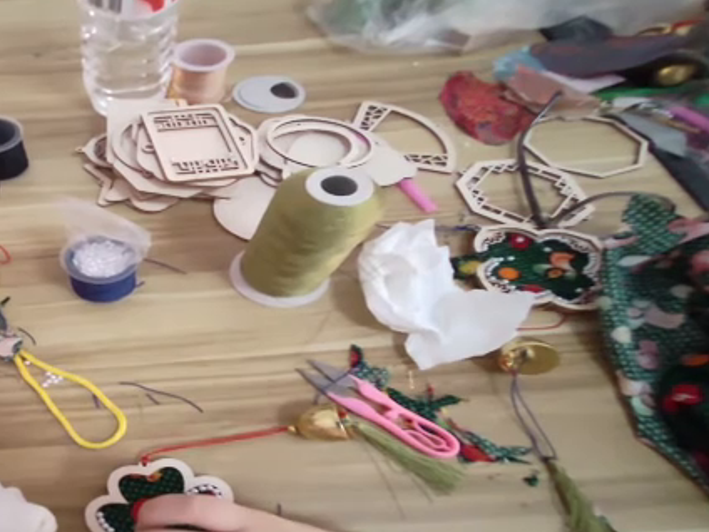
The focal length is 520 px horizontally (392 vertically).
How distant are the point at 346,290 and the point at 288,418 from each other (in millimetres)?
119

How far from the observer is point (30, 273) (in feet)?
1.01

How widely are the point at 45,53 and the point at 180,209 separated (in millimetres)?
262

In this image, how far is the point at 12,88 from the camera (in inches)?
15.92

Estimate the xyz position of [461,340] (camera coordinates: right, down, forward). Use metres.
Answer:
(0.056, 0.057, 0.357)

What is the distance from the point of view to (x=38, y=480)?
0.23 m

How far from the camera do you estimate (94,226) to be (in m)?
0.27

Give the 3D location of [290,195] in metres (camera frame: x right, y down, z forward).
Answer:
(-0.029, -0.046, 0.275)

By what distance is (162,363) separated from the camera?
0.30 m

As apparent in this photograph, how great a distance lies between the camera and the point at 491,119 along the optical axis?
0.52m

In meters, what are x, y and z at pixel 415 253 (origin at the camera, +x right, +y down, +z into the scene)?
(0.031, -0.009, 0.357)

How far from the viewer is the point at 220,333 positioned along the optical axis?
1.079 ft

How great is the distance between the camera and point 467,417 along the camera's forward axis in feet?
1.14

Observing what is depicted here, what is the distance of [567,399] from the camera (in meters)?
0.38
